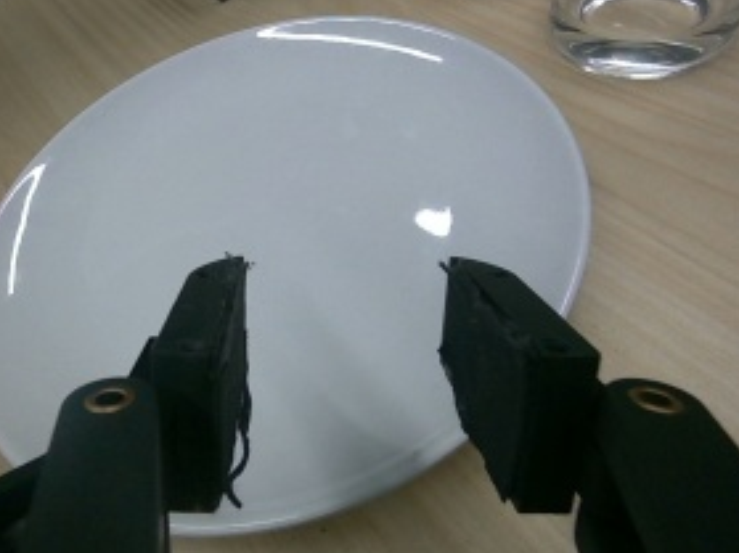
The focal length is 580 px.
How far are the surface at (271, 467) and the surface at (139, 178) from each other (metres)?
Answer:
0.135 m
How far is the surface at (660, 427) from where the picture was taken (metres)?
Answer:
0.068 m
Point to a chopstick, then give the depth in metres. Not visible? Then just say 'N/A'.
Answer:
N/A
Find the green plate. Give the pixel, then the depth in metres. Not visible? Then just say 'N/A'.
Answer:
N/A
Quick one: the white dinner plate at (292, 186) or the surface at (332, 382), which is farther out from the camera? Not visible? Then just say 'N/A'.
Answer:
The white dinner plate at (292, 186)
